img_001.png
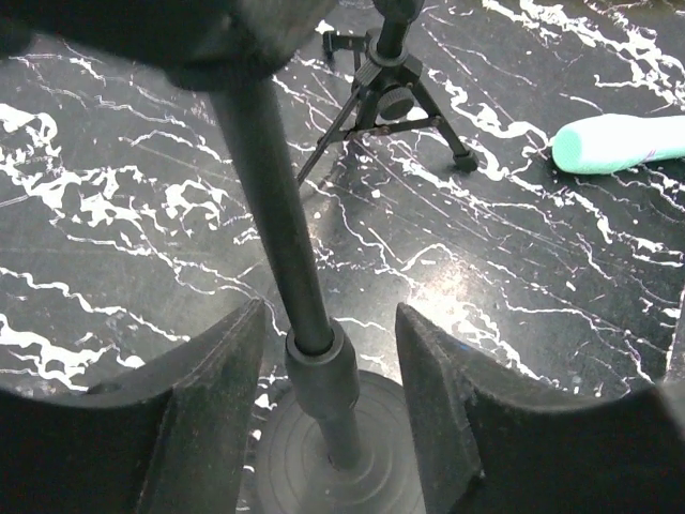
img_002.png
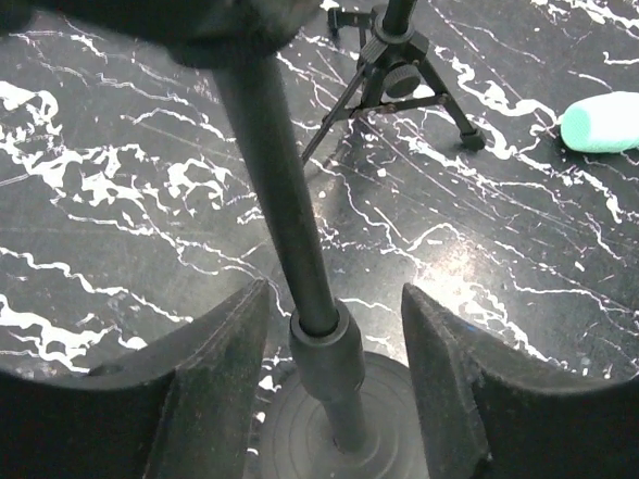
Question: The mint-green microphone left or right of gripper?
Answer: right

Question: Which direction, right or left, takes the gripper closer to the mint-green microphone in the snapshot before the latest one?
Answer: right

